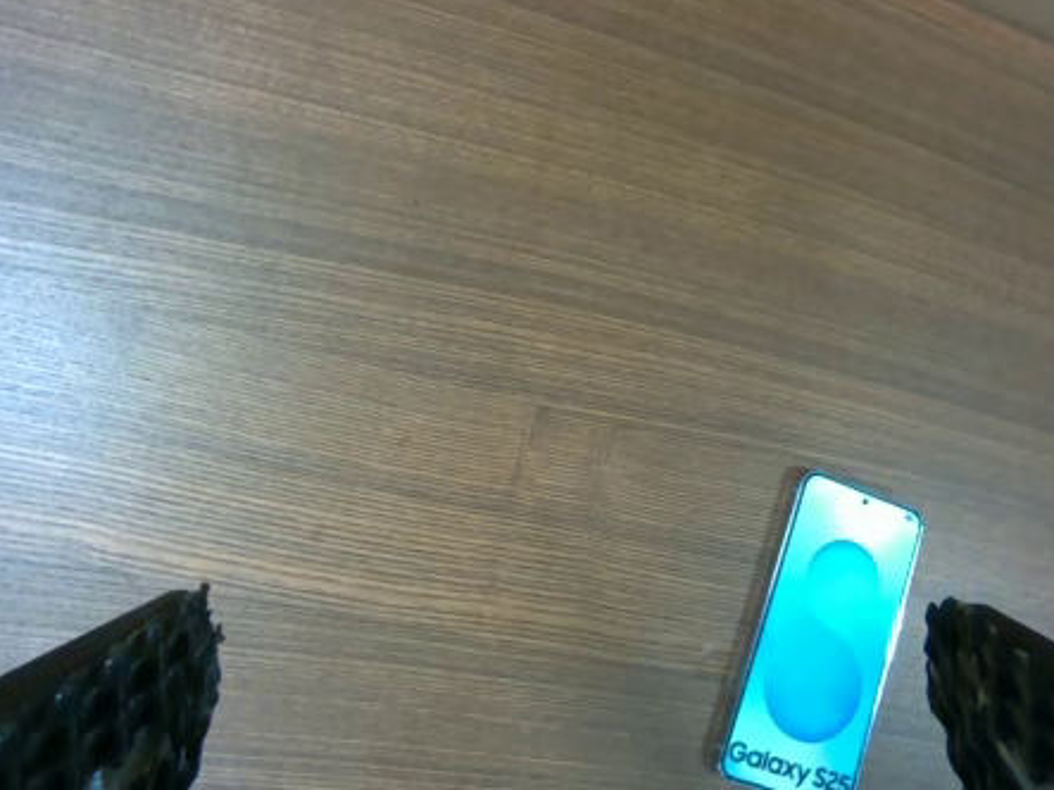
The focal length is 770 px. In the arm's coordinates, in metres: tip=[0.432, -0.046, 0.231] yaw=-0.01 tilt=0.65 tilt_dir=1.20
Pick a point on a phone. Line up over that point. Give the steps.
Phone: at (826, 638)
Going straight down, the gripper lands at: (436, 523)
Offset right in the image ≈ 0.183 m
Offset up in the image ≈ -0.055 m
Image right, in the arm's axes = (cos(yaw), sin(yaw)) = (cos(-0.01), sin(-0.01)) = (1.000, -0.010)
Image up, in the arm's axes = (-sin(yaw), cos(yaw)) = (0.010, 1.000)
Move = offset right × image right + offset up × image up = 0.183 × (1.000, -0.010) + (-0.055) × (0.010, 1.000) = (0.182, -0.057) m
Target = tip + move = (0.432, -0.046) + (0.182, -0.057) = (0.614, -0.103) m
Distance to move = √(0.182² + (-0.057)²) = 0.191 m
Lined up already (within 0.02 m)? 0.191 ≥ 0.02, so no
